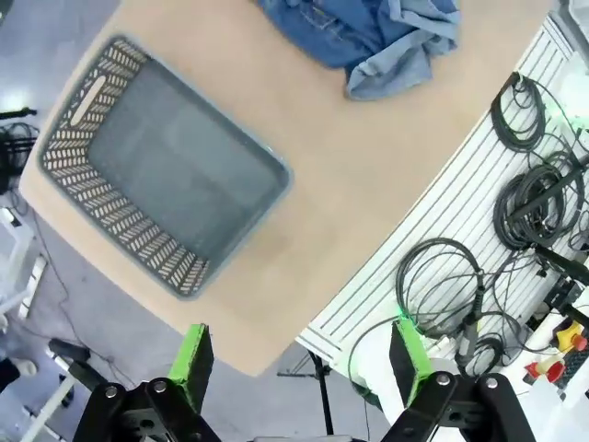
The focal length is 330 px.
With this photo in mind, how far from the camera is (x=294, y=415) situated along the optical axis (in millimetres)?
1671

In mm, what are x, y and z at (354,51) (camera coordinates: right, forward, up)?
(86, 417, 239)

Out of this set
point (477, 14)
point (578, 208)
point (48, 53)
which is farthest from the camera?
point (48, 53)

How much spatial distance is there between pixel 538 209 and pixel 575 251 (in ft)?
0.89

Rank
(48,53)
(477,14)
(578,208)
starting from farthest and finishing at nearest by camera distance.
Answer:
(48,53) > (578,208) > (477,14)

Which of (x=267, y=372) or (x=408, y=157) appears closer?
(x=408, y=157)

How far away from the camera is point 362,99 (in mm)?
474

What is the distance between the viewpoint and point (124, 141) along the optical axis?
1.548 ft

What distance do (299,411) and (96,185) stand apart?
1683 mm

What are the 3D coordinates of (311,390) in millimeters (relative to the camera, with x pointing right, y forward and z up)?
(98, 1626, -902)

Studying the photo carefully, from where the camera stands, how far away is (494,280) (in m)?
0.71

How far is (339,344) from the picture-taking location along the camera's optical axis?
2.419 ft

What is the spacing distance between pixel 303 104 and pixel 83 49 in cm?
137.1

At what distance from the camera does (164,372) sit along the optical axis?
1541 mm

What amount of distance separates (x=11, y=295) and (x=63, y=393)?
66.0 cm

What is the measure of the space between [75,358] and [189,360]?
193.9cm

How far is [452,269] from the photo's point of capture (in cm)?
69.6

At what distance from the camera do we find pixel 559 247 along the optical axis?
71.3cm

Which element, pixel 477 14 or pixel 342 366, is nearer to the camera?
pixel 477 14

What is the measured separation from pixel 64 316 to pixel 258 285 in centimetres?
155.7

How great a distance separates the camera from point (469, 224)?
67.6 centimetres

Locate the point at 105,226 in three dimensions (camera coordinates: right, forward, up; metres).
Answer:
(-0.252, 0.398, -0.006)

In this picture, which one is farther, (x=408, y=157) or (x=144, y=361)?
(x=144, y=361)
